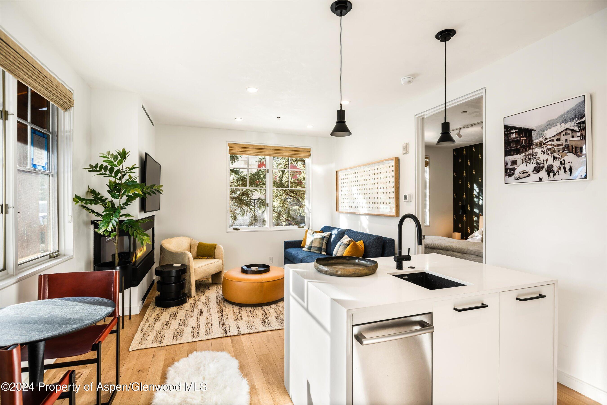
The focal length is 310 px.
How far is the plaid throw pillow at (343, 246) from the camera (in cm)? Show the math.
Opposite edges: (347, 235), (333, 256)
Real size ≈ 33.4 cm
Size in pixels = sqrt((347 - 333)^2 + (256 - 235)^2) = 25 px
Distance from the camera = focal length * real size / size in pixels = 310 * 33.4 / 25 = 414.2 cm
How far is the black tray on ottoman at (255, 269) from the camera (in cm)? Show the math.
Opposite edges: (241, 268), (269, 268)
Real size ≈ 36.6 cm
Size in pixels = 269 - 241 = 28 px
Distance from the camera = focal length * real size / size in pixels = 310 * 36.6 / 28 = 405.2 cm
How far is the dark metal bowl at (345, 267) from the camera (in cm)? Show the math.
Opposite edges: (313, 265), (377, 265)
Real size ≈ 38.8 cm
Size in pixels = 377 - 313 = 64 px
Distance from the camera = focal length * real size / size in pixels = 310 * 38.8 / 64 = 187.9 cm
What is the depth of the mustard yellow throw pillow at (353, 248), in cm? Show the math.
Opposite edges: (344, 251), (364, 251)
Real size ≈ 24.7 cm
Size in pixels = 364 - 344 = 20 px
Distance from the camera = focal length * real size / size in pixels = 310 * 24.7 / 20 = 382.9 cm
